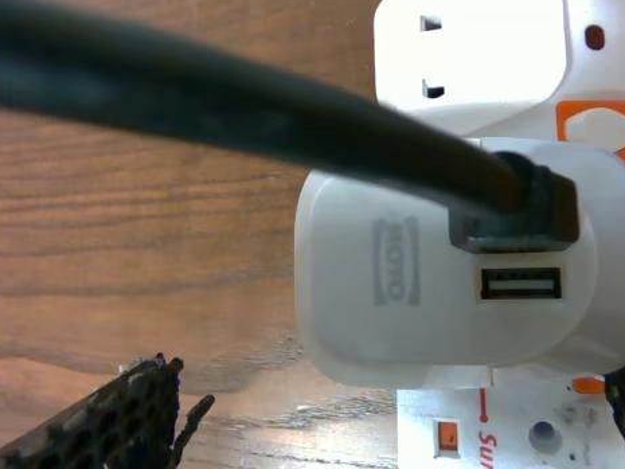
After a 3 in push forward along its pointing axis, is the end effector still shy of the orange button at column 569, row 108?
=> no
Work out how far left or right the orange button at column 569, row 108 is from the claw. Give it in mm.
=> Approximately 47 mm to the right.
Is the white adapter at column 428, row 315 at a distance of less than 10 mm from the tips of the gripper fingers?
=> no
